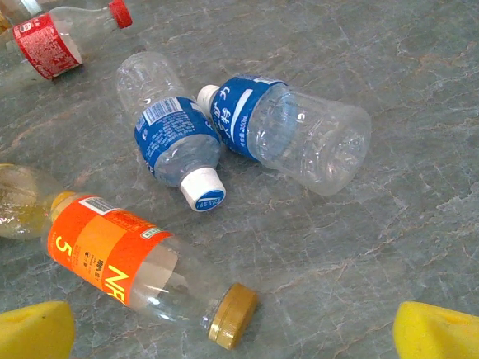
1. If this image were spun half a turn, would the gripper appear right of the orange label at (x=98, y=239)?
no
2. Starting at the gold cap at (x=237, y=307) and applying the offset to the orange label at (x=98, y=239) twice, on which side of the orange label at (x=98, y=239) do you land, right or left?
left
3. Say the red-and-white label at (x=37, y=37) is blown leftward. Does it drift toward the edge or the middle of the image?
the edge
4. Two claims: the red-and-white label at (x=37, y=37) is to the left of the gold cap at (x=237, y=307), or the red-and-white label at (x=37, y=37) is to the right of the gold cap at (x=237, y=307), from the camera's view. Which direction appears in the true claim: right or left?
left
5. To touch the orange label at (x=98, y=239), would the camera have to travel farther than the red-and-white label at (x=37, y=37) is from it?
no
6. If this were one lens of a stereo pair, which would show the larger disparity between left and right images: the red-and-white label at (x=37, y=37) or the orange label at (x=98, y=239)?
the orange label
